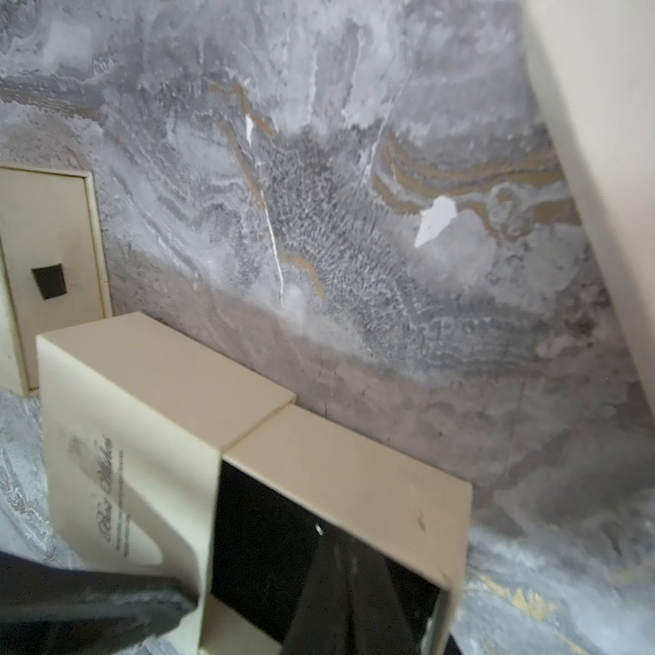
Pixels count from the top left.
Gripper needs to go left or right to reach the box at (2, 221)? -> Left.
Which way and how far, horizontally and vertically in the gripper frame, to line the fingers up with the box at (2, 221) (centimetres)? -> Left 12.2 centimetres, up 6.0 centimetres.
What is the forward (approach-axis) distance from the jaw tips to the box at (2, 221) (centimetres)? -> 6.5 centimetres.
